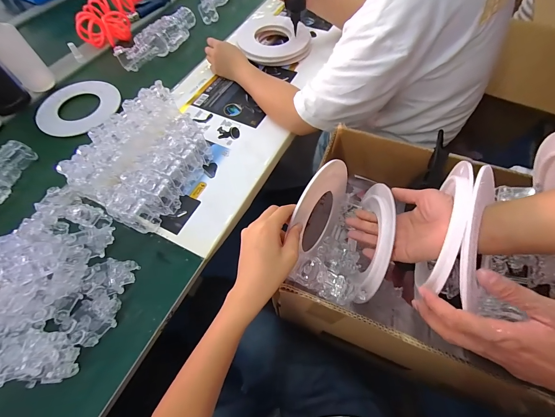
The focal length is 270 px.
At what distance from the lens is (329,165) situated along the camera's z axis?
14.69 inches

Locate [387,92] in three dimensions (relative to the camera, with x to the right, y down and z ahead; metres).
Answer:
(0.198, -0.209, 0.482)

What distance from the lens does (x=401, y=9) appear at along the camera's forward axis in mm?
389

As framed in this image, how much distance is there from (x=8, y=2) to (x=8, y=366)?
132.7 centimetres

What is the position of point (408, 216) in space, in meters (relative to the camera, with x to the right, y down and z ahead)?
(0.189, 0.011, 0.385)

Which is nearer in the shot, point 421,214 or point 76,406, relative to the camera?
point 421,214

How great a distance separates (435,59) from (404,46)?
70 millimetres

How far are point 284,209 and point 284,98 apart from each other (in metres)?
0.39

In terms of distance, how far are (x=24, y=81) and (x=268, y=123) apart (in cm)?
59.9

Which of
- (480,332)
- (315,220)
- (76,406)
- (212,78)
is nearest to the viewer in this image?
(480,332)

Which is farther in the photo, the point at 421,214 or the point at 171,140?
the point at 171,140

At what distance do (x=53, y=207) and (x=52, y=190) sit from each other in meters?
0.03

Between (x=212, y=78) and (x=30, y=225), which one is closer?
(x=30, y=225)

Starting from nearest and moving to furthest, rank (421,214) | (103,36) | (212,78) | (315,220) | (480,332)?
(480,332)
(421,214)
(315,220)
(212,78)
(103,36)

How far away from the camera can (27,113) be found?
62.8 centimetres

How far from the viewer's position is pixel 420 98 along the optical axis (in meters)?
0.52

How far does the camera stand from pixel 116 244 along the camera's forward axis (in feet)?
1.56

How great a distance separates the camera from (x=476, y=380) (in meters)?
0.38

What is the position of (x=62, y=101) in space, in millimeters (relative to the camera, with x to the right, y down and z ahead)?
(-526, -262, 656)

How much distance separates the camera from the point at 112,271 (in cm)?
42.2

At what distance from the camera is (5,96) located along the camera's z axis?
59.7 cm

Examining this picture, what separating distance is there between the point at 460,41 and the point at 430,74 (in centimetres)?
5.7

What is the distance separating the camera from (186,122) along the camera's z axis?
49.4cm
